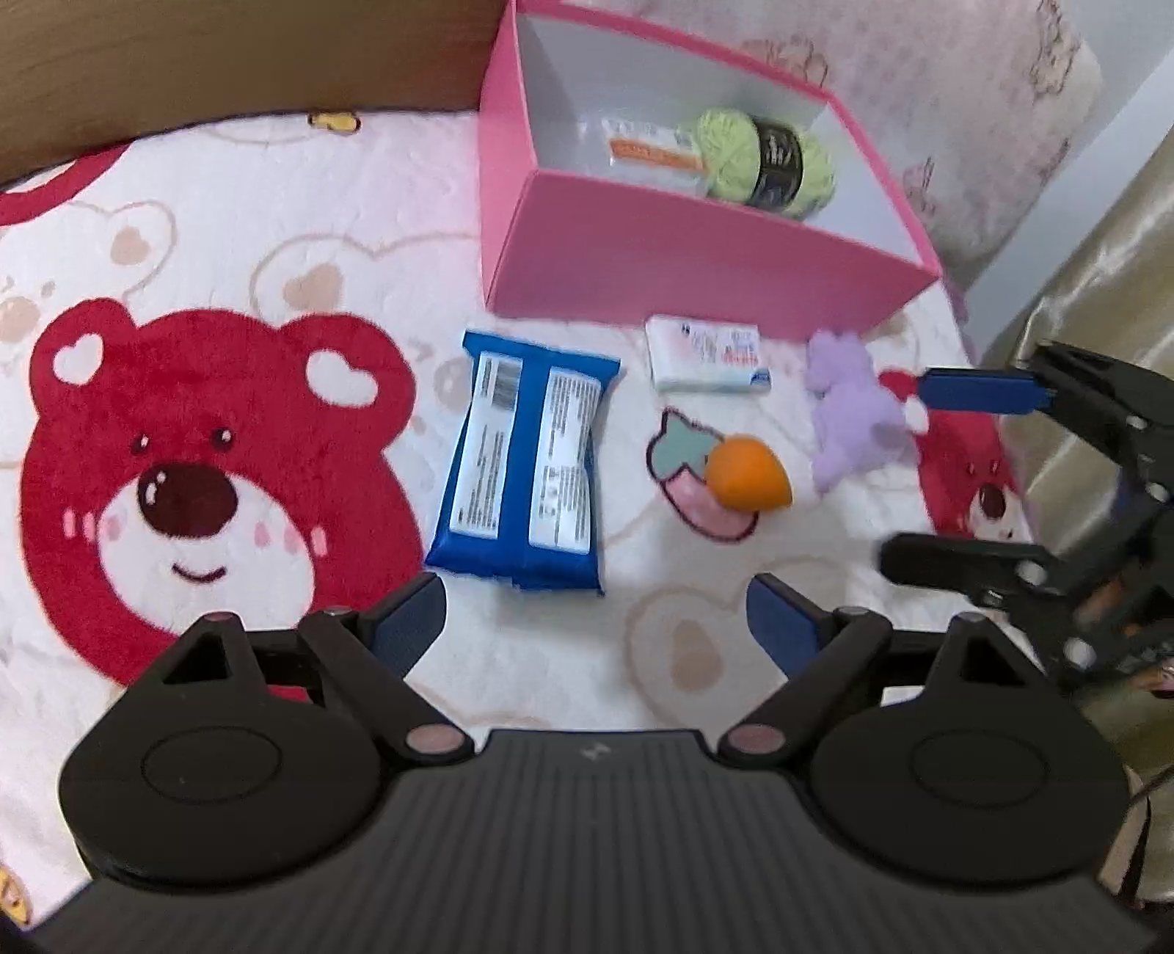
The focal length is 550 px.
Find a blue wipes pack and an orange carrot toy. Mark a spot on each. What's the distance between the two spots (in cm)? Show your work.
Blue wipes pack: pixel (529, 463), depth ≈ 26.1 cm
Orange carrot toy: pixel (749, 474), depth ≈ 29.2 cm
Offset in the image plane ≈ 11.5 cm
Depth offset = 29.2 - 26.1 = 3.1 cm
Straight-line distance = √(offset in the image plane² + depth offset²) = √(11.5² + 3.1²) = 11.9 cm
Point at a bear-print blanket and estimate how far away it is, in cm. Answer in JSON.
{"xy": [243, 221], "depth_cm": 26.2}
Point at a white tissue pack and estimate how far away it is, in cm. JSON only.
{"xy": [709, 353], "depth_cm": 32.0}
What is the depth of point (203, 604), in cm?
18.9
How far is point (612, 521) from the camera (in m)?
0.282
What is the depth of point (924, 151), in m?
0.415
